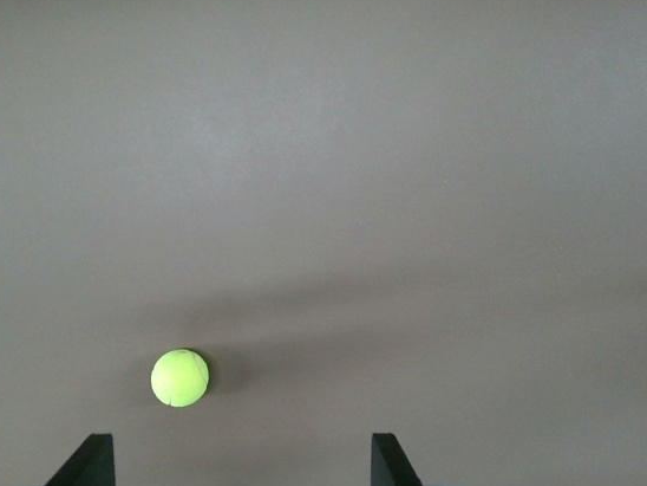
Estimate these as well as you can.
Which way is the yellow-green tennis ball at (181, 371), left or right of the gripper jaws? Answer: Left for the yellow-green tennis ball at (181, 371).
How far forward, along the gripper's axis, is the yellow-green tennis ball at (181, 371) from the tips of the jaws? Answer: 0.352 metres ahead.
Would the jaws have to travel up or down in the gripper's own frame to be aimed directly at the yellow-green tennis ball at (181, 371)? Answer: It's down in the gripper's frame.
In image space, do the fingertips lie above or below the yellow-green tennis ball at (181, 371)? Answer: In the image, the fingertips are below the yellow-green tennis ball at (181, 371).
